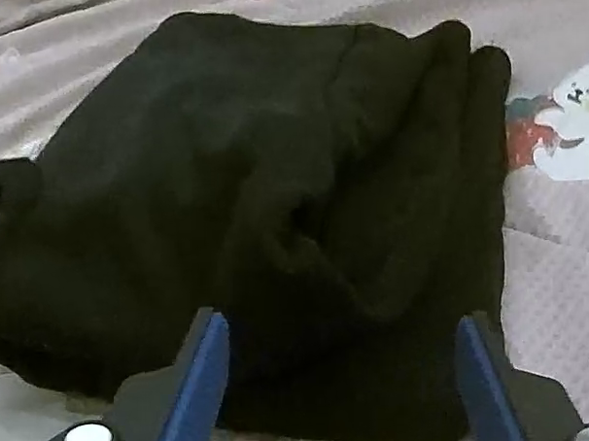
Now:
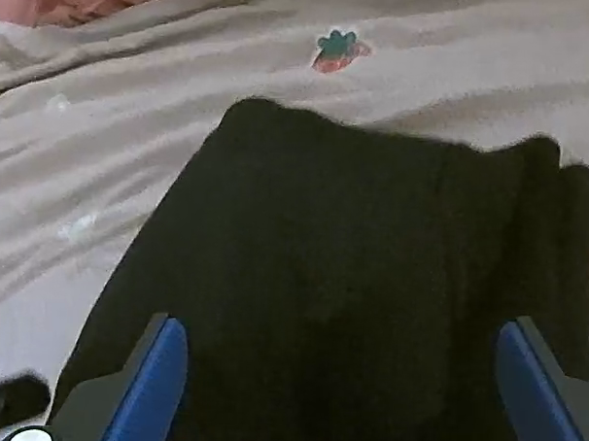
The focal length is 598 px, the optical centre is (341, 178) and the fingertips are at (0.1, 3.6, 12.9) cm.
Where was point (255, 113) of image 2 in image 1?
[182, 20]
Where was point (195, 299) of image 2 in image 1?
[110, 189]
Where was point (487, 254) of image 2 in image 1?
[383, 123]
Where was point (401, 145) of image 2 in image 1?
[312, 33]
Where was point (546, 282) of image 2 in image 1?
[448, 141]
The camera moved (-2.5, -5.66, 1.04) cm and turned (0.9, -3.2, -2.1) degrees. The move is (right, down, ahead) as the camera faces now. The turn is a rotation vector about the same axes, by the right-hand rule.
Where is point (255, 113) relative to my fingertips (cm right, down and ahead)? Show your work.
Match in image 1: (182, 20)
Lens distortion: too large to triangulate
Depth by eye ≈ 34.7 cm
Right of the camera ≈ -5.1 cm
Down from the camera ≈ -3.9 cm
Offset = (right, down, depth) - fingertips = (-5.1, -3.9, 34.7) - (0.1, 3.6, 12.9) = (-5.2, -7.5, 21.8) cm
Would the fingertips close on that exact spot? no
